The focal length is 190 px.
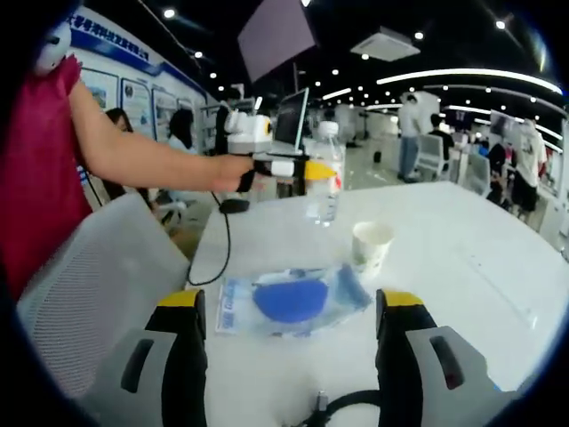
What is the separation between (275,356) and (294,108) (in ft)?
2.510

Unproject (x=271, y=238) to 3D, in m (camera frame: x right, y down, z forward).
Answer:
(-0.038, 0.067, 0.427)

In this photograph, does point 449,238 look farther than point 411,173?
No

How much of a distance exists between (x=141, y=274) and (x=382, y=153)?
5.109 meters

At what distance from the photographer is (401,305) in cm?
7.4

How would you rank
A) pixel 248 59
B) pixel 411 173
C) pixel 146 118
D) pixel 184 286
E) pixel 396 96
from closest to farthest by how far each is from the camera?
pixel 184 286
pixel 248 59
pixel 146 118
pixel 411 173
pixel 396 96

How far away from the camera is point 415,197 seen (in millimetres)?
592

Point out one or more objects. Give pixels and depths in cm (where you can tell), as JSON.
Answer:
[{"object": "paper cup", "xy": [371, 245], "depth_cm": 25.6}, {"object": "blue pouch", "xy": [289, 300], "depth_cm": 25.4}, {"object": "black cable", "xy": [352, 398]}, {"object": "tabletop", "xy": [461, 257]}]

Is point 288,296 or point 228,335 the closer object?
point 228,335

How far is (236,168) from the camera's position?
30.0 cm

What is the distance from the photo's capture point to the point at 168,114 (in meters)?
2.277

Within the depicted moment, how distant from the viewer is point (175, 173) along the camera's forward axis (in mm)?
261

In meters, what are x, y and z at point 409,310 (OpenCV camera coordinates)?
(0.059, 0.050, 0.069)

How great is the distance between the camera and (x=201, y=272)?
324 millimetres

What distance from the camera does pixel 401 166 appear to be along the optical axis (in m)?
2.982

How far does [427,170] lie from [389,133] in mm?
2634

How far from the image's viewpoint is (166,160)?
0.247m

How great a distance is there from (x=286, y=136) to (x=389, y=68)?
4.594 m
